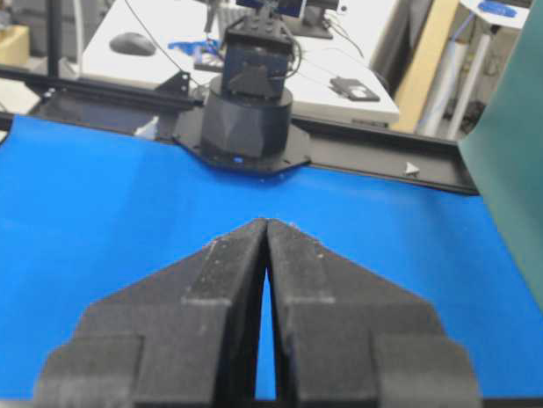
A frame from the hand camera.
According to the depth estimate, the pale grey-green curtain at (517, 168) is 79 centimetres from the camera.
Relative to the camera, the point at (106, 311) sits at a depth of 9 centimetres.
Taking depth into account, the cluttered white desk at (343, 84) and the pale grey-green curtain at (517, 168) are 57 centimetres apart.
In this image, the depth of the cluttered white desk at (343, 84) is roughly 129 centimetres.
